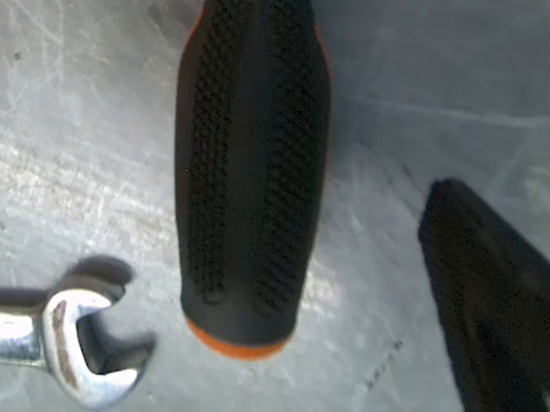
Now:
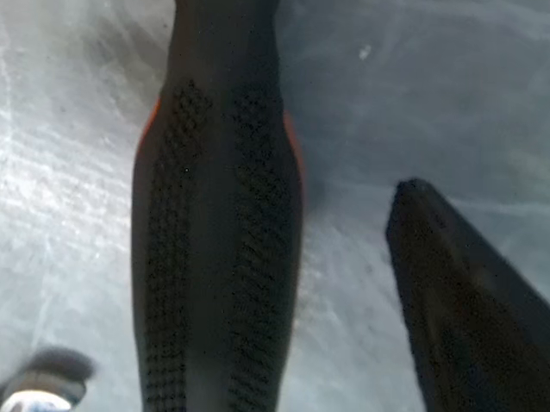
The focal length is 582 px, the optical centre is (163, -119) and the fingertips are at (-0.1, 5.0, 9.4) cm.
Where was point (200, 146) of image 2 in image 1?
[241, 43]
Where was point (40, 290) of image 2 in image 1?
[85, 200]
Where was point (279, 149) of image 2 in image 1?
[312, 53]
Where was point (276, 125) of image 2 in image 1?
[309, 30]
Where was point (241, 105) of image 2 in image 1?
[278, 7]
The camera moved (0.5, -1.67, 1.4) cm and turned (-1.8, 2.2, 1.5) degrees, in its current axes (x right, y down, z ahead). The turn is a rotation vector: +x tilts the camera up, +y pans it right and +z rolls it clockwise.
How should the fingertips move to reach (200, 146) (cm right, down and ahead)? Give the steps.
Same point in image 1: (241, 43)
Lens distortion: small
Without the rotation = (241, 43) rotated by (1.8, -2.2, -1.5) degrees = (222, 21)
Disparity in y = 21 − 146 = -125 px
Pixels from centre = 21 − (-119) = 140 px
Depth = (focal length × move down − pixels from centre × move ahead) ÷ disparity = (582 × (-1.67) − 140 × 1.4) ÷ (-125) = (-971.94 − 196) ÷ (-125) = -1167.94 ÷ (-125) = 9.3 cm
Right of the camera ≈ 0.6 cm
Down from the camera ≈ 4.0 cm
Offset = (right, down, depth) − fingertips = (0.6, 4.0, 9.3) − (-0.1, 5.0, 9.4) = (0.7, -1.0, -0.1) cm
Between the fingers? yes
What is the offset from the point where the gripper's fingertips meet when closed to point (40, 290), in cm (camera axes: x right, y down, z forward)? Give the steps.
Same point in image 1: (85, 200)
Lens distortion: small
Without the rotation = (85, 200) rotated by (1.8, -2.2, -1.5) degrees = (72, 180)
Disparity in y = 180 − 290 = -110 px
Pixels from centre = 180 − (-119) = 299 px
Depth = (focal length × move down − pixels from centre × move ahead) ÷ disparity = (582 × (-1.67) − 299 × 1.4) ÷ (-110) = (-971.94 − 418.6) ÷ (-110) = -1390.54 ÷ (-110) = 12.6 cm
Right of the camera ≈ -2.7 cm
Down from the camera ≈ 8.3 cm
Offset = (right, down, depth) − fingertips = (-2.7, 8.3, 12.6) − (-0.1, 5.0, 9.4) = (-2.6, 3.3, 3.2) cm
Between the fingers? no
